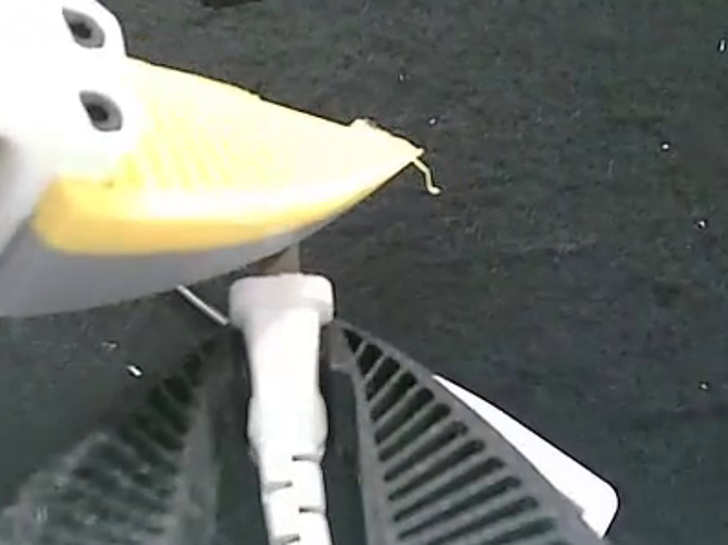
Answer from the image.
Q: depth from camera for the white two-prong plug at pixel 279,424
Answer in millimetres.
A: 115 millimetres
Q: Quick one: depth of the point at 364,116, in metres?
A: 0.226 metres
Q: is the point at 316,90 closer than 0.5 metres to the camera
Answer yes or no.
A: yes
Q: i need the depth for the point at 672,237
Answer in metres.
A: 0.224 metres
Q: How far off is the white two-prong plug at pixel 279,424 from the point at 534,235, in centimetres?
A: 12.2 centimetres
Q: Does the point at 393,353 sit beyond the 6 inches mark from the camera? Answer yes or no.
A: no
